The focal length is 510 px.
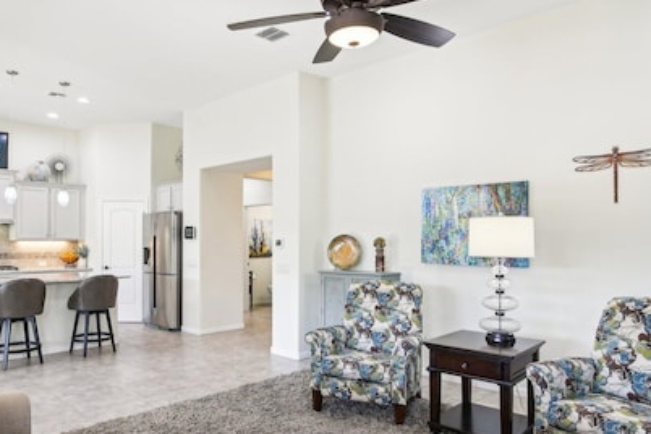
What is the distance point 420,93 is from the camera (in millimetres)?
5232

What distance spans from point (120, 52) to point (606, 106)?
4.34 meters

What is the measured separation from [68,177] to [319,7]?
588 cm

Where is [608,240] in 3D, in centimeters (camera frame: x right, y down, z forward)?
(211, 19, 414)

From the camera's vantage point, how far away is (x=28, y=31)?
14.4 feet

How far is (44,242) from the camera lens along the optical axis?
779 centimetres

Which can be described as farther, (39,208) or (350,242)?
(39,208)

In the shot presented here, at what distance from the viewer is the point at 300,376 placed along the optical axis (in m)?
4.76

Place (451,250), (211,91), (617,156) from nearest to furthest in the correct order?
(617,156) → (451,250) → (211,91)

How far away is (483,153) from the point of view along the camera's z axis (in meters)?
4.80

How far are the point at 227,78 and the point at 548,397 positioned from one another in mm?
4565

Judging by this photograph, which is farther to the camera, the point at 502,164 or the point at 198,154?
the point at 198,154

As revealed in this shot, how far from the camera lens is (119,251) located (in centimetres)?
778

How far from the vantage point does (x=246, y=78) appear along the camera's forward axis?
231 inches

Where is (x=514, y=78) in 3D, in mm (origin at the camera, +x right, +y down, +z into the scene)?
(1596, -1186, 4666)

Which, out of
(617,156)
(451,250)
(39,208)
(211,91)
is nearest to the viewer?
(617,156)

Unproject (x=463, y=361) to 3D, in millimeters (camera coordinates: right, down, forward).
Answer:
(911, 978, 3502)

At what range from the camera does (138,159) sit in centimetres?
795

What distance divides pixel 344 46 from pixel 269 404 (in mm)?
2697

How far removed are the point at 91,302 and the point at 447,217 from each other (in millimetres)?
3839

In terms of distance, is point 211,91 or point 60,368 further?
point 211,91

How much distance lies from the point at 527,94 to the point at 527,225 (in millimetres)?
1519

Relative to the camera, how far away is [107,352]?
18.4 ft
